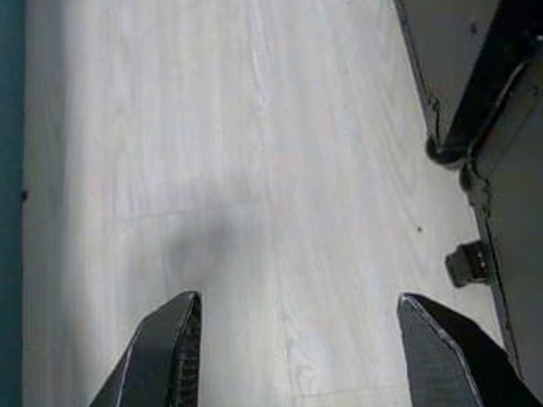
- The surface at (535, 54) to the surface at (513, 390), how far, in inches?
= 17.1
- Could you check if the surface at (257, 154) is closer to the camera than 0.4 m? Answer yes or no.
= No.
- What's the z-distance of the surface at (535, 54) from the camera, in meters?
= 0.465
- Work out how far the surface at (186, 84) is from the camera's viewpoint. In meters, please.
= 0.841
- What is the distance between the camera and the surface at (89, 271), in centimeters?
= 75.1
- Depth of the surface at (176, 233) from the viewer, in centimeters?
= 76.2
